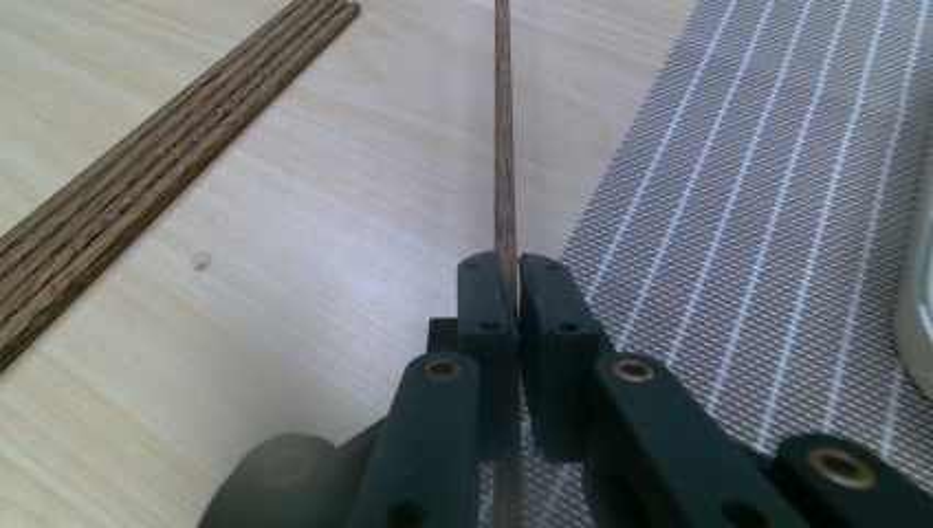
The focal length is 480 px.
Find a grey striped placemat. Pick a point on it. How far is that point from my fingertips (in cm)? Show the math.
Where the fingertips would meet: pixel (503, 291), depth ≈ 11.2 cm
Grey striped placemat: pixel (736, 249), depth ≈ 13.7 cm
Ahead = object depth − fingertip depth = 13.7 − 11.2 = 2.5 cm
Right of the fingertips ≈ 6.9 cm
Down from the fingertips ≈ -1.1 cm
Distance = √(ahead² + right² + down²) = √(2.5² + 6.9² + (-1.1)²) = 7.4 cm
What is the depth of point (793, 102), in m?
0.161
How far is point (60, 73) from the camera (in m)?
0.182
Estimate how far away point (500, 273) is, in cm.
9.2
